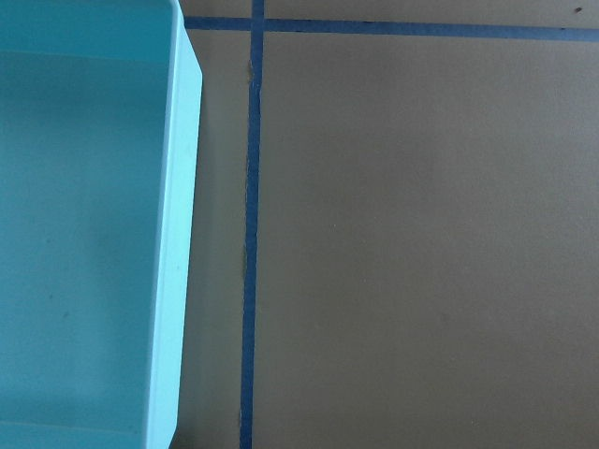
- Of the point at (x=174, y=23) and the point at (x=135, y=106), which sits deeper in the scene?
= point at (x=135, y=106)
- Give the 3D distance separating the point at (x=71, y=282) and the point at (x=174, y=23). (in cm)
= 22.7
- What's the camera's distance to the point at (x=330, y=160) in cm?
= 35.5
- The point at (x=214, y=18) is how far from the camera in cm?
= 35.3
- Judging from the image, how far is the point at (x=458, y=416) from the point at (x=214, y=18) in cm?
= 38.5
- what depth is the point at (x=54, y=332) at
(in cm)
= 35.5
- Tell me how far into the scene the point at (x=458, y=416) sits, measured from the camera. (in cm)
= 35.9
